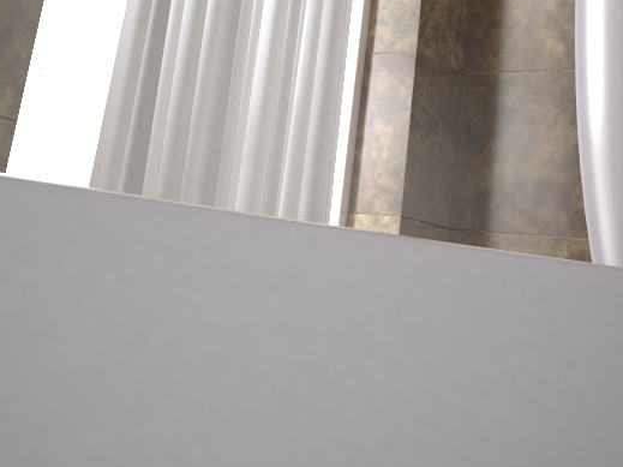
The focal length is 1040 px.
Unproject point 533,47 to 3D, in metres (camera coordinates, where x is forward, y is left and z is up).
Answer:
(2.35, -0.51, 0.41)

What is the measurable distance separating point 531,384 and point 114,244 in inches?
7.3

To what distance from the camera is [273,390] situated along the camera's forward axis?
0.44 m

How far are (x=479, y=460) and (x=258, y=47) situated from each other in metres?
1.47

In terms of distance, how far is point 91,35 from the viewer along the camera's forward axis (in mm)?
2749

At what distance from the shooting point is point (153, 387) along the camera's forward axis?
42cm

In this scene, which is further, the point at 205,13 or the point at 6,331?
the point at 205,13

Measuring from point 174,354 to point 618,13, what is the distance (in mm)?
1522

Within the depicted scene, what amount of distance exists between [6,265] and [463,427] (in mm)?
191

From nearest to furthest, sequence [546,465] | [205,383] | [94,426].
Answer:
[94,426] → [205,383] → [546,465]

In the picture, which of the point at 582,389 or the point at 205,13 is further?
the point at 205,13

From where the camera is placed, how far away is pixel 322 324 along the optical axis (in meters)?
0.46

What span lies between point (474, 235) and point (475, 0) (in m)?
0.55

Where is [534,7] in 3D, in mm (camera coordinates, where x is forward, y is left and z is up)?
(2357, -517, 503)

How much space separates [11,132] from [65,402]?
1.16 m

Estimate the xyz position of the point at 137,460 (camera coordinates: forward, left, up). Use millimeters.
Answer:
(402, 61, -75)

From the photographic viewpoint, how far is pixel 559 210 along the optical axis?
2282 mm

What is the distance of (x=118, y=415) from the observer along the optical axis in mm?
407

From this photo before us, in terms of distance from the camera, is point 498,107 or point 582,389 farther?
point 498,107

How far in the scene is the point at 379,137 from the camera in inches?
92.0

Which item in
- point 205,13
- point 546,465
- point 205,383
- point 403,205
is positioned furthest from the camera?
point 403,205

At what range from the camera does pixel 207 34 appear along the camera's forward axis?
1.71m

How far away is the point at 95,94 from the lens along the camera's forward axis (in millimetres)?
2717
